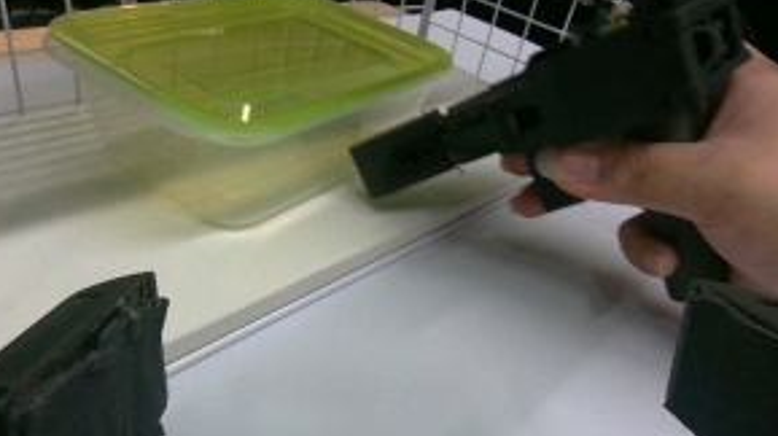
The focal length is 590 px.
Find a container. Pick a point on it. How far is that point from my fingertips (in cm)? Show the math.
Where the fingertips would meet: pixel (413, 324), depth ≈ 11.4 cm
Container: pixel (257, 127), depth ≈ 19.6 cm
Forward = object depth - fingertip depth = 19.6 - 11.4 = 8.2 cm
Right of the fingertips ≈ -4.5 cm
Down from the fingertips ≈ -6.0 cm
Straight-line distance = √(forward² + right² + down²) = √(8.2² + (-4.5)² + (-6.0)²) = 11.1 cm
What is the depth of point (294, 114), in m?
0.21
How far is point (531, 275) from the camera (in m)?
0.27
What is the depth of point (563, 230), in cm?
30.4
